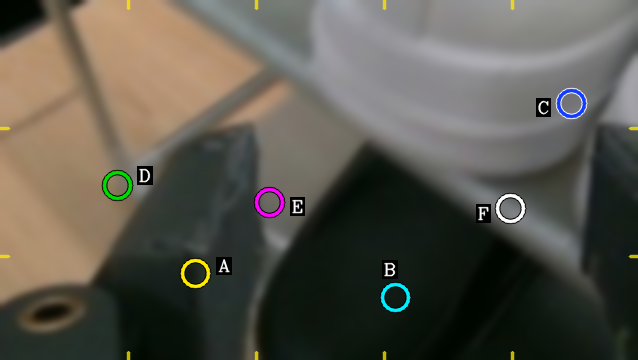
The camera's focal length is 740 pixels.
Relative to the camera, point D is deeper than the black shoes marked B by 9 cm.
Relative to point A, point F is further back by 11 cm.
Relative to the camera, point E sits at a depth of 42 cm.
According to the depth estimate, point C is 17 cm from the camera.
